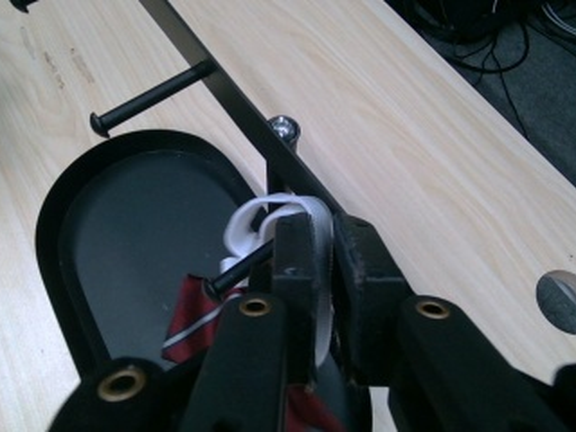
At what distance from the camera does the spot at pixel (366,94) appear? I need it in inches. No need to be exact. Digits only.
15

At what distance from the camera does the spot at pixel (486,242) appear? I need it in inches. No need to be exact. Digits only.
13

At what distance from the camera does the spot at pixel (436,186) appear? I need it in inches. No need to be exact. Digits only.
13

At what distance from the camera does the spot at pixel (535,324) appear? I need it in inches. No need to be exact. Digits only.
12

At what distance from the camera does the spot at pixel (427,238) appear? I need it in inches. No need to be exact. Digits only.
13

